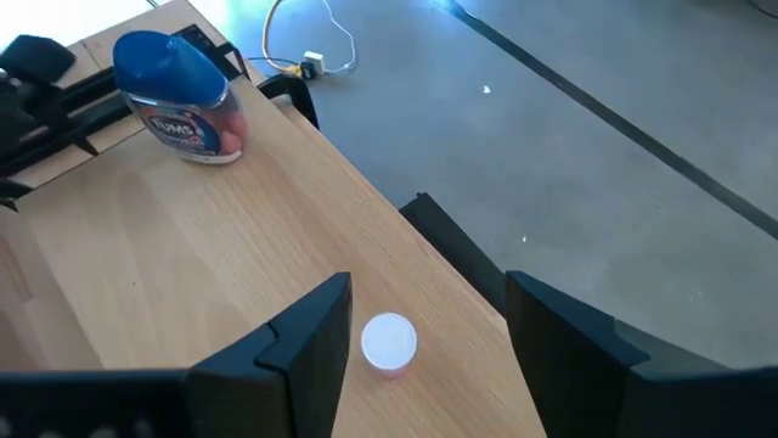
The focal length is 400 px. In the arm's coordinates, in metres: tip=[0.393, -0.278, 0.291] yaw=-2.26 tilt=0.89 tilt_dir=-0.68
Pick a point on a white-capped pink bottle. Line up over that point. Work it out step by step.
White-capped pink bottle: pixel (389, 343)
Going straight down, the gripper lands at: (416, 375)
Gap right in the image: about -0.014 m
Gap up in the image: about 0.004 m
Image right, in the arm's axes = (cos(yaw), sin(yaw)) = (cos(-2.26), sin(-2.26)) = (-0.636, -0.772)
Image up, in the arm's axes = (-sin(yaw), cos(yaw)) = (0.772, -0.636)
Move = gap right * image right + gap up * image up = -0.014 * (-0.636, -0.772) + 0.004 * (0.772, -0.636) = (0.012, 0.008) m
New position = tip + move = (0.393, -0.278) + (0.012, 0.008) = (0.405, -0.270) m
Distance to move = sqrt(0.012^2 + 0.008^2) = 0.014 m
Lined up before the move (within 0.02 m)? 0.014 < 0.02, so yes
